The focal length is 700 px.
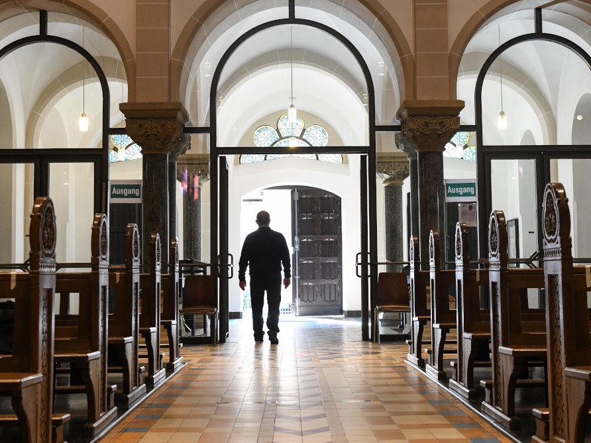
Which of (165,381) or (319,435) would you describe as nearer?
(319,435)

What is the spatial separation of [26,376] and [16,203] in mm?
5740

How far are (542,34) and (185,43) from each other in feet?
14.0

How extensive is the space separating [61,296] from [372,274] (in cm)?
410

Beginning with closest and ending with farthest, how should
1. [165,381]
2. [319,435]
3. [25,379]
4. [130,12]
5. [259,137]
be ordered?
[25,379]
[319,435]
[165,381]
[130,12]
[259,137]

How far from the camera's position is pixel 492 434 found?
11.4 ft

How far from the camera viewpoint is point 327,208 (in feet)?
47.6

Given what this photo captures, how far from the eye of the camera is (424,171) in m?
7.70

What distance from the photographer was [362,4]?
308 inches

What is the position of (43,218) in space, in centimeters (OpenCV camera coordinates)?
(-106, -1, 292)

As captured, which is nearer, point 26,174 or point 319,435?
point 319,435

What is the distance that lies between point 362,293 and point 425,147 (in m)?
1.80

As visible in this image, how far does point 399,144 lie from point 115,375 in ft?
14.9

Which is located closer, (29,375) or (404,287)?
(29,375)

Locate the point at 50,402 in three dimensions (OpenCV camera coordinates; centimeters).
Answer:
(-107, 79, 302)

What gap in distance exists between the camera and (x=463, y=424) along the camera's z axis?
12.2ft

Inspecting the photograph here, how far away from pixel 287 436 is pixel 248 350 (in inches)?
150

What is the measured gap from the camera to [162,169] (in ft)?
25.2

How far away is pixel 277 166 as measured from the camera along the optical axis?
14.2 m

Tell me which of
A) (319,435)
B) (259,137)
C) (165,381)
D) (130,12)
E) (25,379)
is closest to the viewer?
(25,379)

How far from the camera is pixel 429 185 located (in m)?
7.66

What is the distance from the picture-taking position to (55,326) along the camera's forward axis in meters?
4.58

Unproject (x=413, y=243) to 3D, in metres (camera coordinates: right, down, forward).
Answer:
(1.05, 0.19, 6.16)
